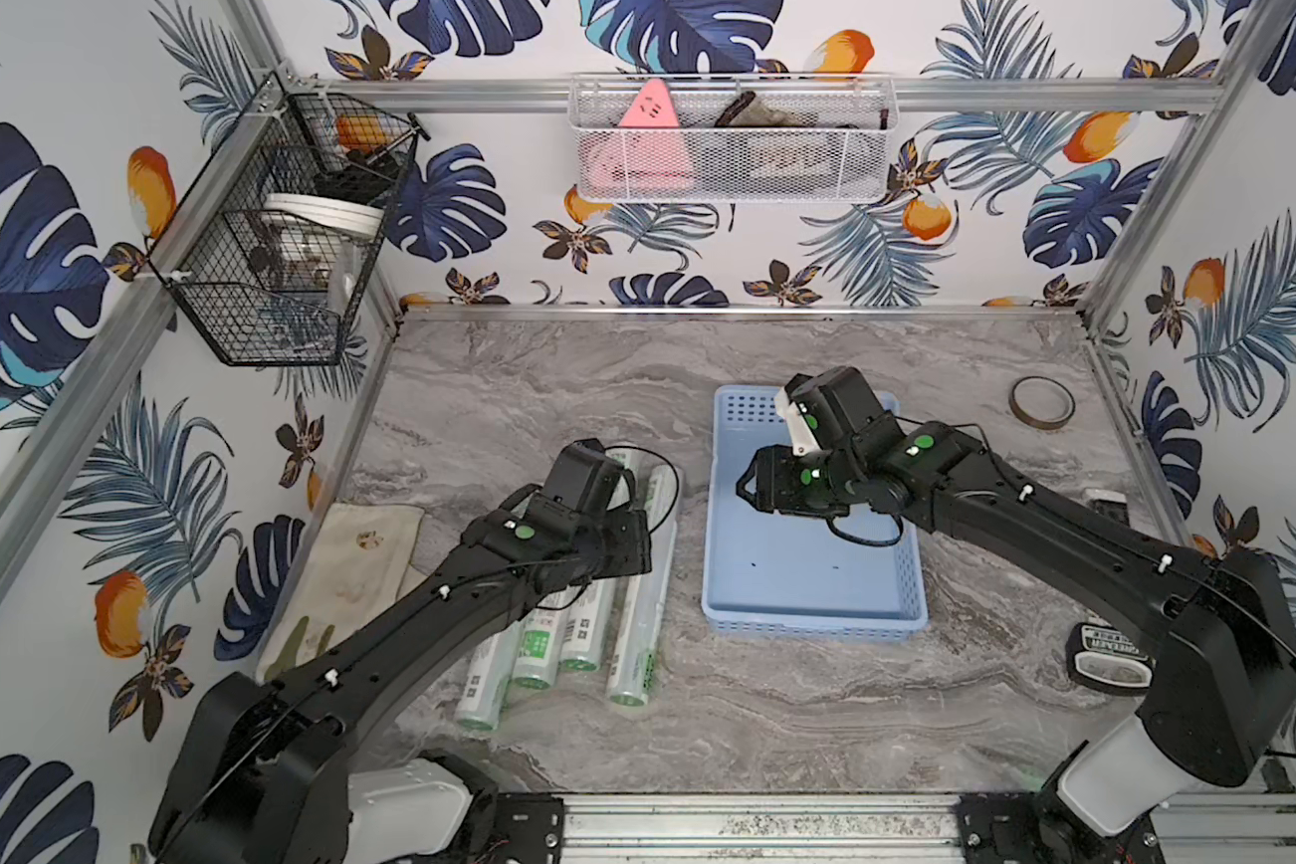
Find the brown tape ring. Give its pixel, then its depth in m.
(1029, 418), 1.102 m
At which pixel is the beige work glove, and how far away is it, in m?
(358, 552), 0.966 m
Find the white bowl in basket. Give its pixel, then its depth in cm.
(346, 214), 81.6 cm
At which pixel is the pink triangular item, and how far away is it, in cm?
(653, 105), 90.0 cm
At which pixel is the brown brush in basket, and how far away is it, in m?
(745, 110), 0.923 m
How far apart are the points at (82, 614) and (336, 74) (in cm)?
67.4
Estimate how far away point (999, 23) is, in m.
0.901
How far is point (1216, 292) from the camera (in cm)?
98.1
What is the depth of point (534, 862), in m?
0.745
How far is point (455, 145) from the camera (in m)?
1.038
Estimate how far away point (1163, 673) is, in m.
0.454
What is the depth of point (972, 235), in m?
1.151
